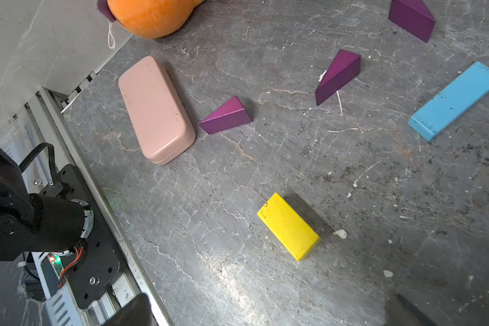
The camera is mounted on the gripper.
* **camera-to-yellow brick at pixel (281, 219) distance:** 23.1 centimeters
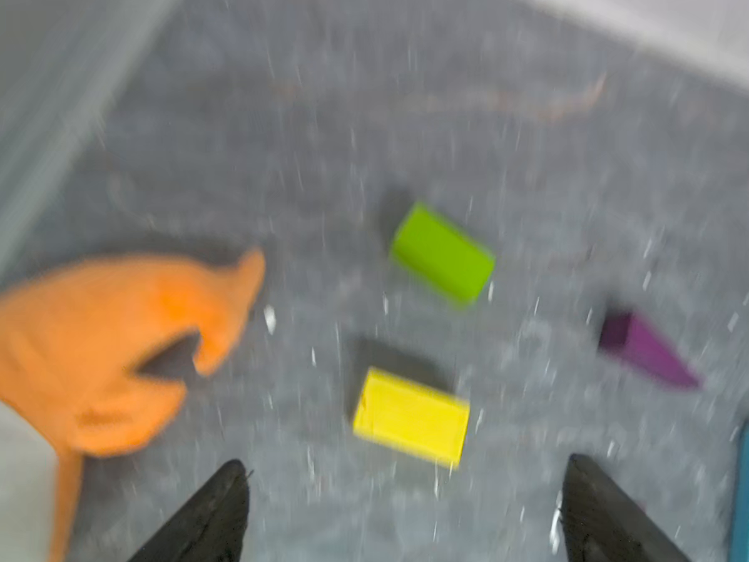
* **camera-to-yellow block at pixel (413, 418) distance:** 22.1 centimeters
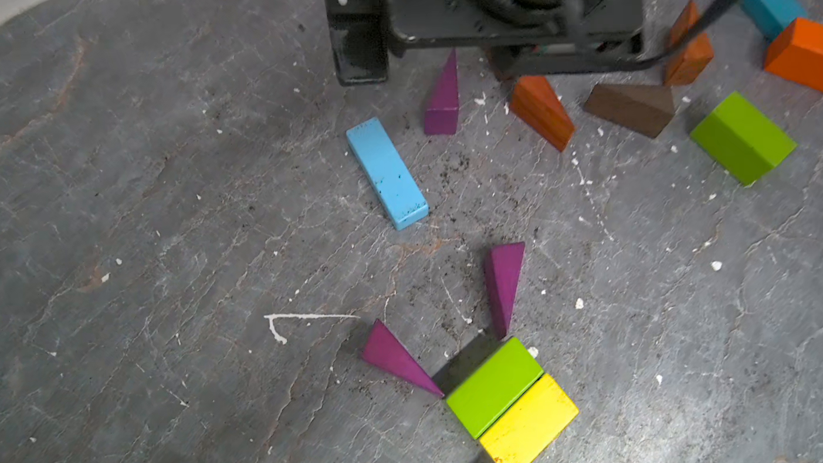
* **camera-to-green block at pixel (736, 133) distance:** 29.6 centimeters
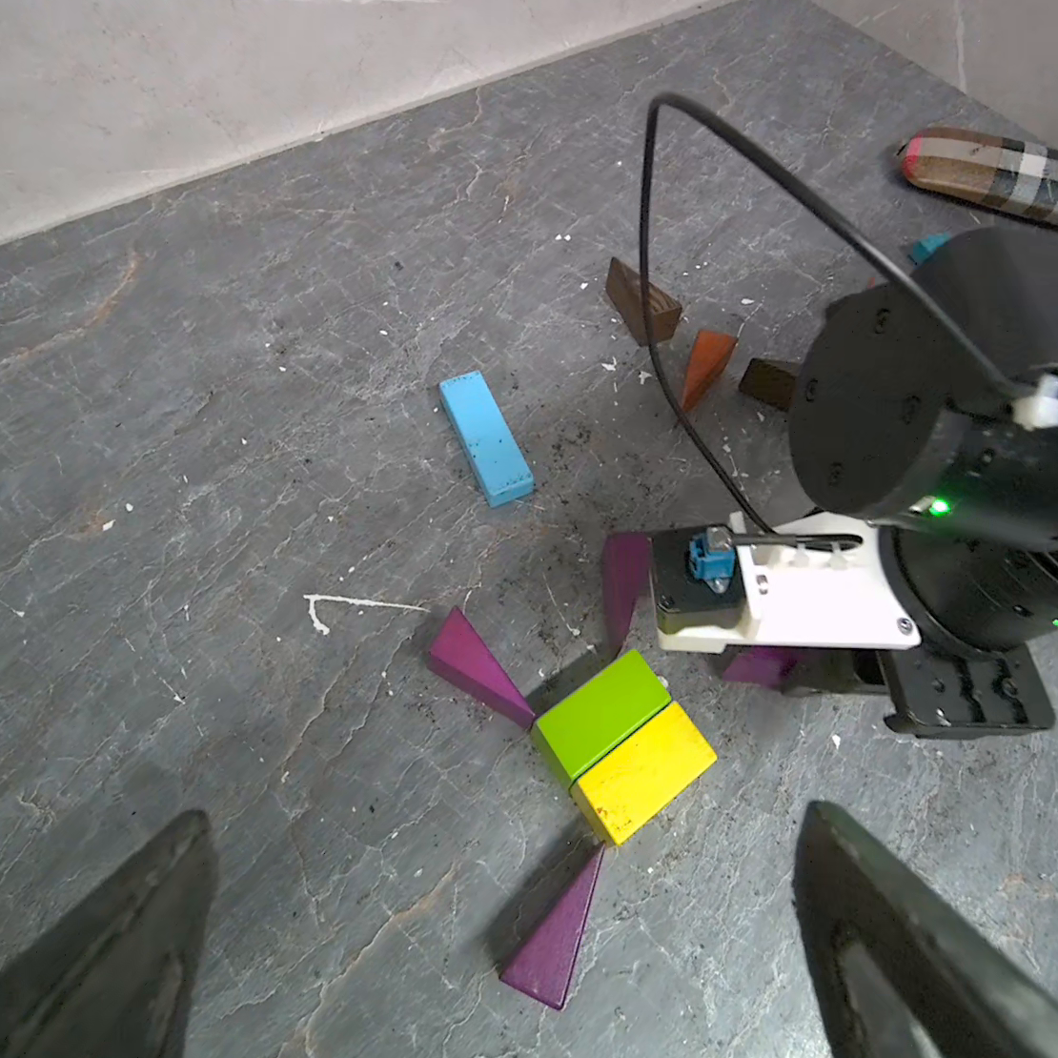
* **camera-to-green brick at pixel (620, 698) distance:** 29.8 centimeters
